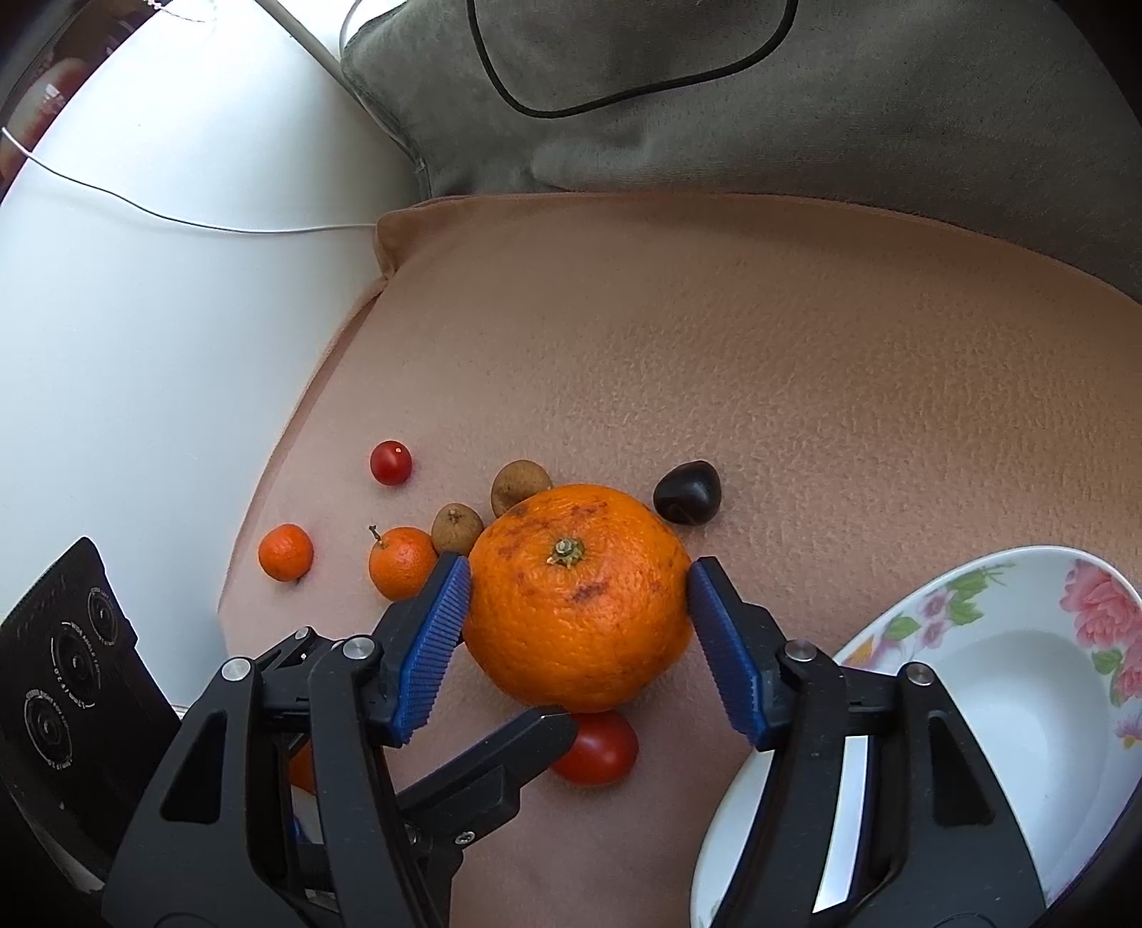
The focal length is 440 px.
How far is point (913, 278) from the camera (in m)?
0.14
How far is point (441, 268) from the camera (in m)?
0.32
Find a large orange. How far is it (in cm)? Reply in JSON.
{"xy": [577, 613], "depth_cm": 10.6}
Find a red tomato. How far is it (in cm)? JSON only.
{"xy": [390, 462], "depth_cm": 22.7}
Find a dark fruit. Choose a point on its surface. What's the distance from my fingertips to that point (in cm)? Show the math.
Where the fingertips would meet: at (576, 573), depth ≈ 12.9 cm
Dark fruit: at (687, 497), depth ≈ 14.6 cm
Forward = object depth − fingertip depth = 14.6 − 12.9 = 1.7 cm
Right of the fingertips ≈ 3.8 cm
Down from the fingertips ≈ -2.1 cm
Straight-line distance = √(forward² + right² + down²) = √(1.7² + 3.8² + (-2.1)²) = 4.7 cm
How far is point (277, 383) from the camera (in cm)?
31.5
